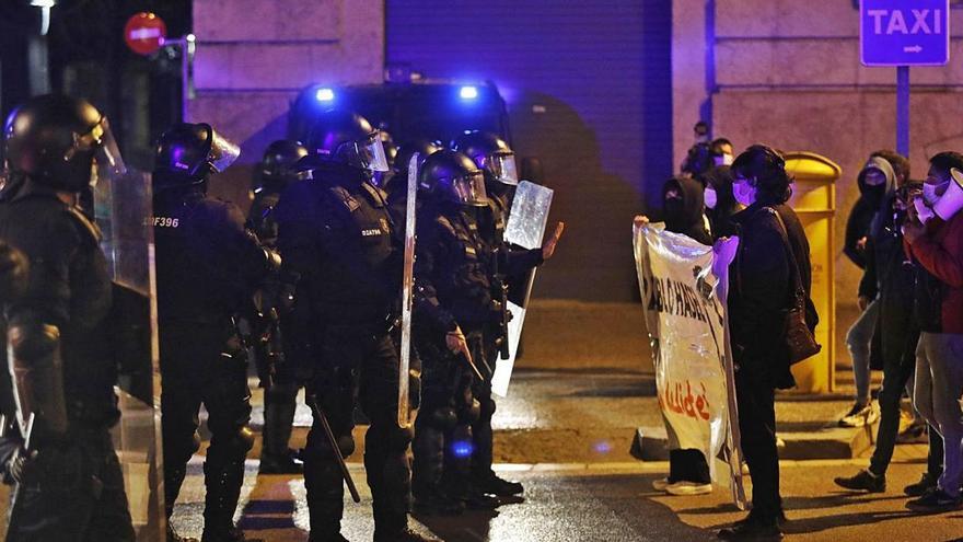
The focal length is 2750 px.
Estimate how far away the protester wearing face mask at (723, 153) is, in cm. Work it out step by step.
Edge pixels: (722, 137), (722, 166)
Actual size ≈ 23.5 cm
Size in pixels = 166 − 137 = 29 px
Distance = focal length × actual size / size in pixels = 2750 × 23.5 / 29 = 2228.4 cm
